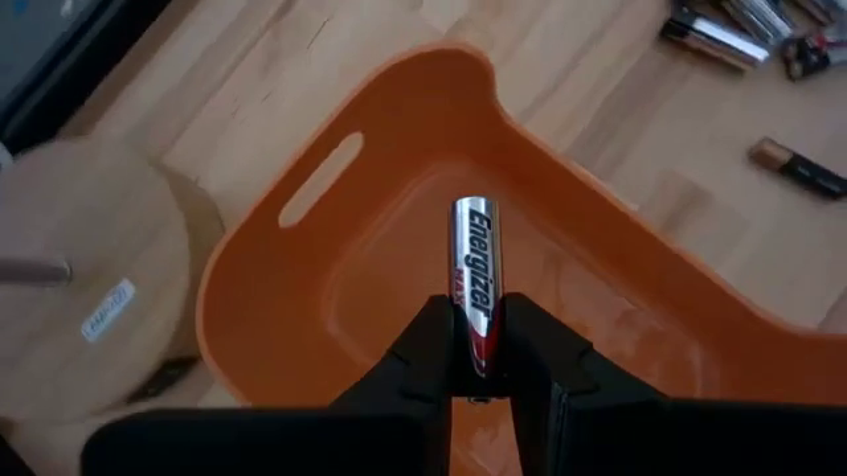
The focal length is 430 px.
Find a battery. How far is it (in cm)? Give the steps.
Pixel: (473, 270)
Edge pixels: (476, 196), (476, 374)
Size in the image = 374 - 196 = 178 px
Actual size: about 4.4 cm
Distance from the camera = focal length * actual size / size in the image = 430 * 4.4 / 178 = 10.6 cm
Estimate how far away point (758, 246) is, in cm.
20.1
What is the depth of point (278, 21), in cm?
25.1
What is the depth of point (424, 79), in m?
0.161
